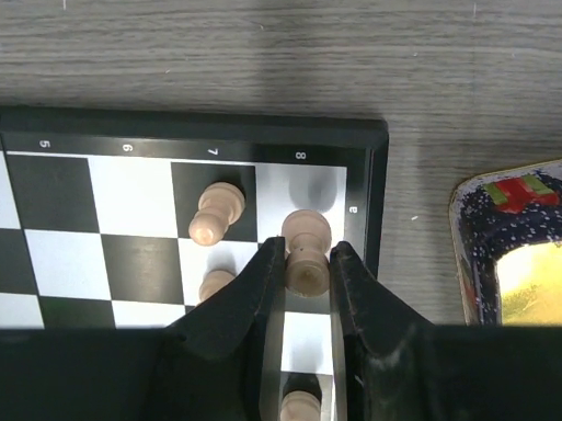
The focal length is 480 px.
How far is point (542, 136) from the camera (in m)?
0.176
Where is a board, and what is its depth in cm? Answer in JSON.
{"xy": [29, 204], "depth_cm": 18.4}
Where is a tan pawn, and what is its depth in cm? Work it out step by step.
Pixel: (219, 213)
Opposite edges: (199, 206), (232, 223)
Apparent size = √((232 - 199)² + (223 - 206)²) = 37 px
Physical size ≈ 1.2 cm
Distance = focal length · physical size / apparent size = 480 · 1.2 / 37 = 15.6 cm
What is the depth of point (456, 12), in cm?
16.1
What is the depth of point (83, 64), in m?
0.177
